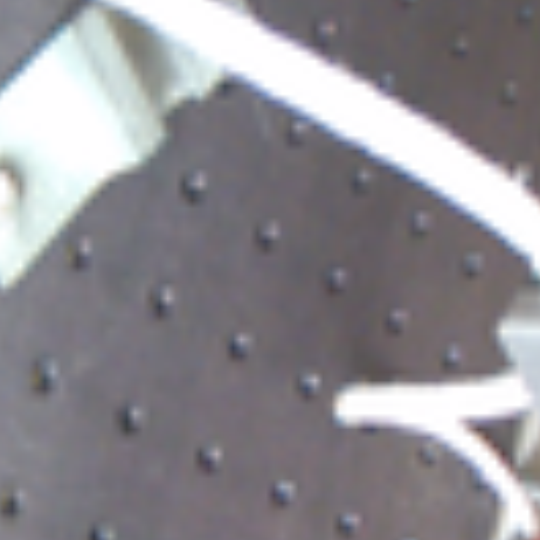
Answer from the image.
Please tell me the depth of the fixture at [94, 102] as seen from the camera. Round it.
21cm

How far away does the surface at [110, 184] sit from the point where this was shot? Round it.
22cm

i need the depth for the surface at [445, 511]
Round it.
27cm

Estimate the distance between the camera and the surface at [69, 396]. Round it.
21cm

Which is further off, the surface at [28, 45] or the surface at [445, 503]?
the surface at [445, 503]

